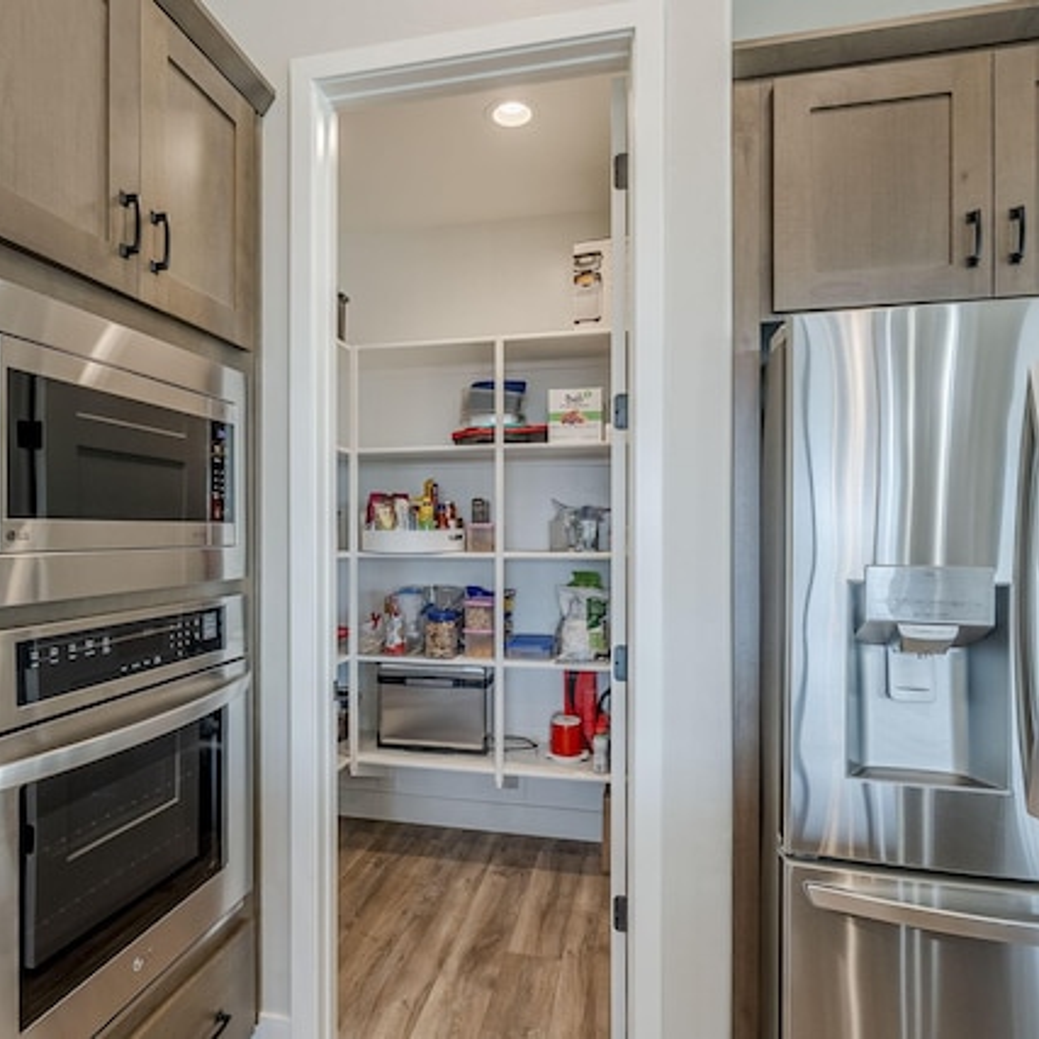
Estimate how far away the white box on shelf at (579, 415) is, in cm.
275.4
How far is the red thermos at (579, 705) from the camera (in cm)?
288.5
